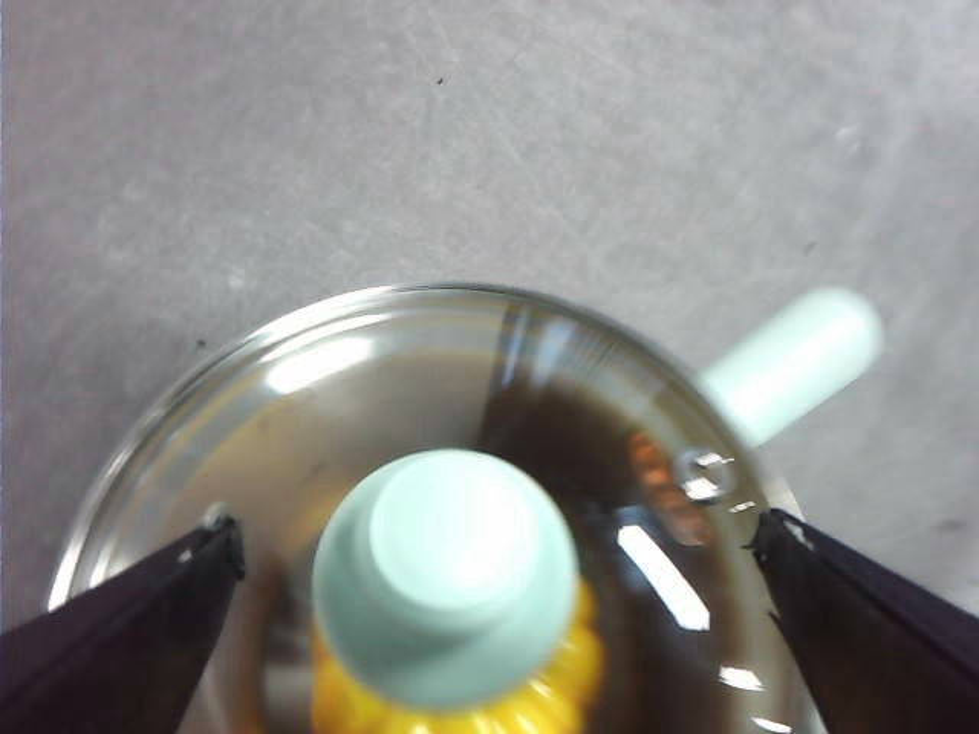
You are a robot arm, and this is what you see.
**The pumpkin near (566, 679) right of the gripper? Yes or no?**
yes

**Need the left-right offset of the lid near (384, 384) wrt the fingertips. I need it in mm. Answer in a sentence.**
The side offset from the fingertips to the lid near (384, 384) works out to 31 millimetres to the left.

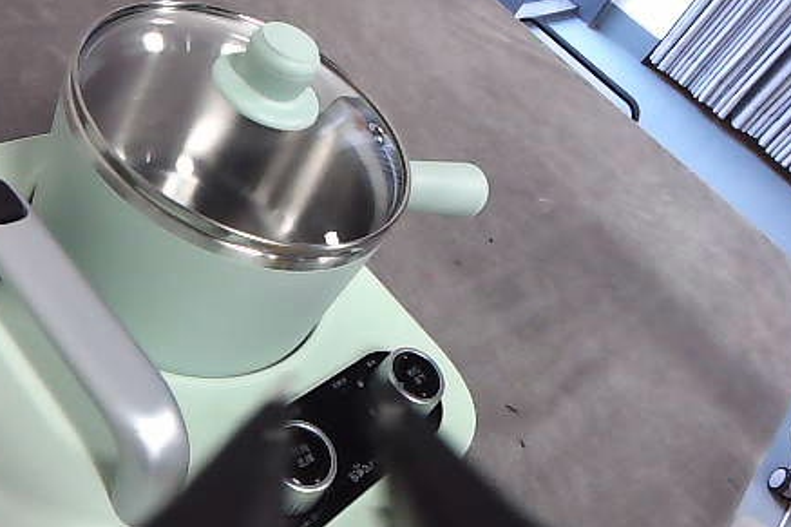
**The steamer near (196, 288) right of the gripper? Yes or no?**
no

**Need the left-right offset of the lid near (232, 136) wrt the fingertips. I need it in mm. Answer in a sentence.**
The side offset from the fingertips to the lid near (232, 136) works out to 43 millimetres to the left.

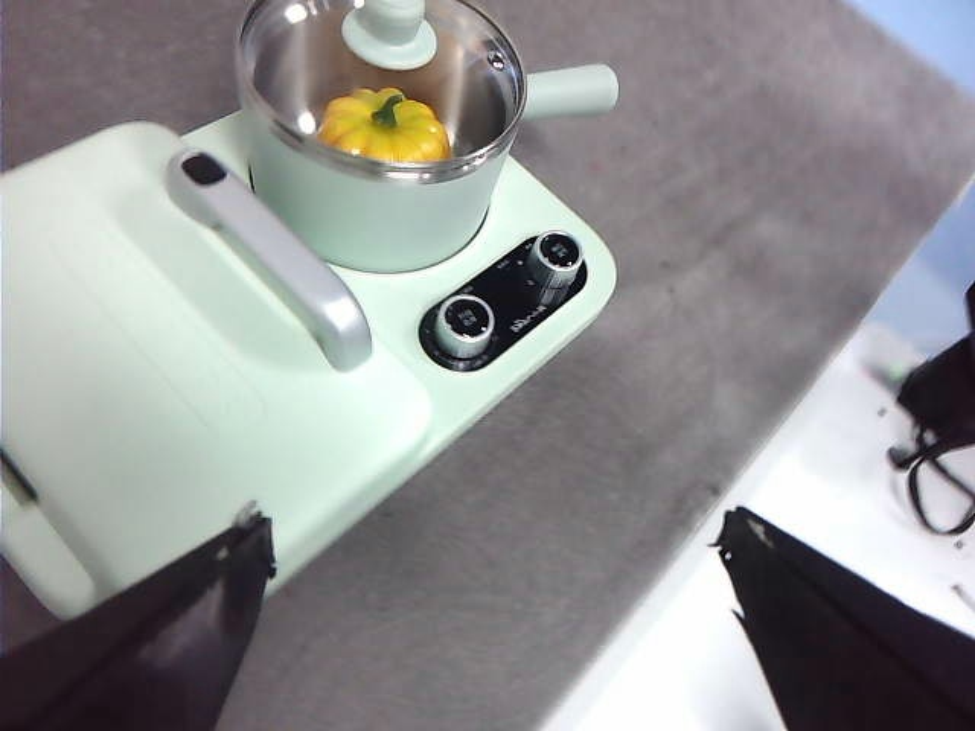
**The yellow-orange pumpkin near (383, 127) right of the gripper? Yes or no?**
no

